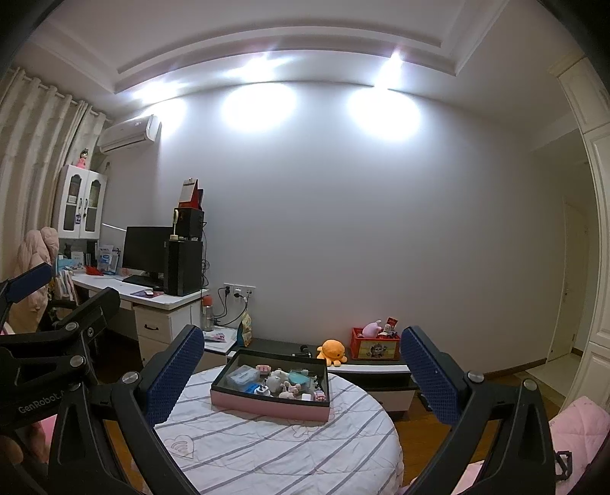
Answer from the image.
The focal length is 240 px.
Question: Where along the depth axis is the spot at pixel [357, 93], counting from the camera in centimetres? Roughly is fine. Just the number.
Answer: 161

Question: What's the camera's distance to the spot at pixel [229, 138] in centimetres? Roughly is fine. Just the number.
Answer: 168

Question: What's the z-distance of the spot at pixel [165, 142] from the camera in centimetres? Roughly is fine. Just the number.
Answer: 173

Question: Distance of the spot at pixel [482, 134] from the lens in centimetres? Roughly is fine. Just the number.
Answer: 153

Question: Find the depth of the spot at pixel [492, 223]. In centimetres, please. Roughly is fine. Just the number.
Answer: 155

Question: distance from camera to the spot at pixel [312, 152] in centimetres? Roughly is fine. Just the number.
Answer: 165

